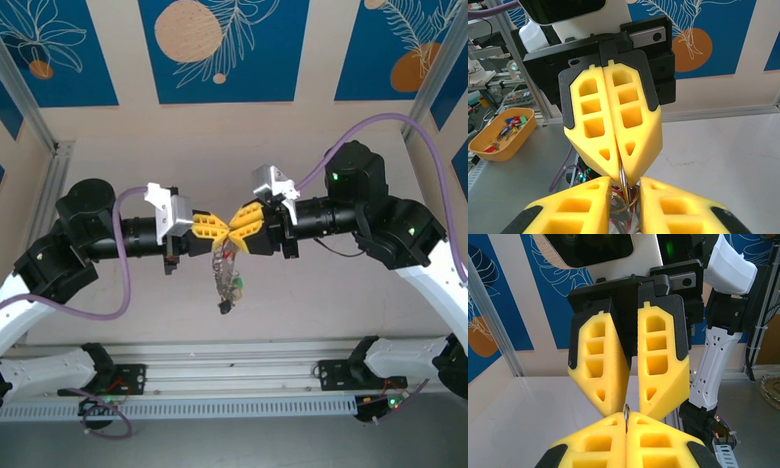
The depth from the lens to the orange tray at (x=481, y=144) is 73cm.
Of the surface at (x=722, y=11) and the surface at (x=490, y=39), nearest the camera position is the surface at (x=722, y=11).
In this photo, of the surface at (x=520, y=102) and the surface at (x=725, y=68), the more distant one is the surface at (x=520, y=102).
